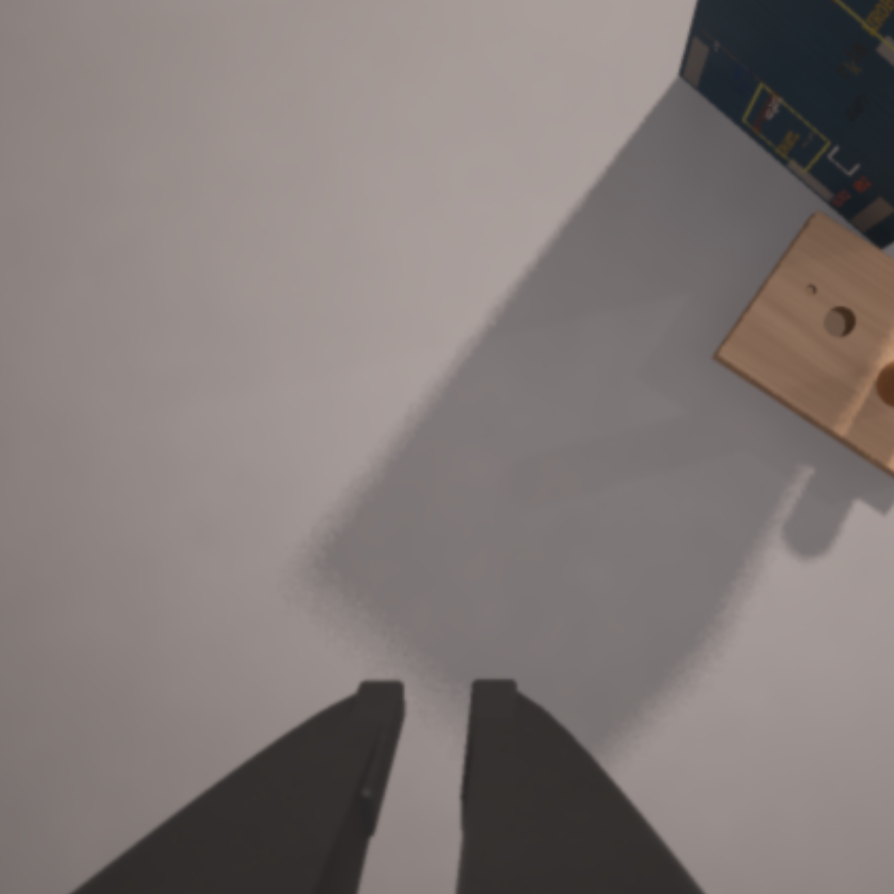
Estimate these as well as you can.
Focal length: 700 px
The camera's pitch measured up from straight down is 12°.
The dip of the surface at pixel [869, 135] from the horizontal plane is 90°.
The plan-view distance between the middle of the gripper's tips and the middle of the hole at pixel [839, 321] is 5.9 inches.
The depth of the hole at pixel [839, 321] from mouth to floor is 0.4 inches.
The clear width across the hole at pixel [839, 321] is 0.5 inches.
